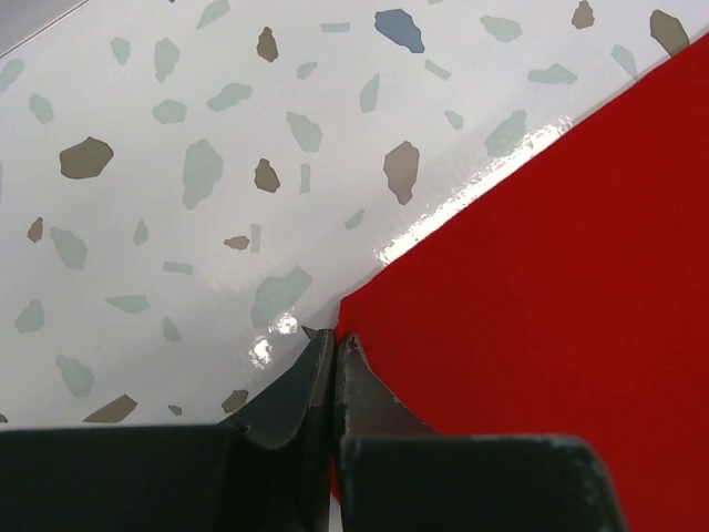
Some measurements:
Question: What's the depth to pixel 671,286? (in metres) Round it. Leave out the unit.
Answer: 0.16

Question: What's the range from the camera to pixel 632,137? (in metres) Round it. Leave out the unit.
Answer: 0.16

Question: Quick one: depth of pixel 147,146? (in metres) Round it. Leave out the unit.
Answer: 0.15

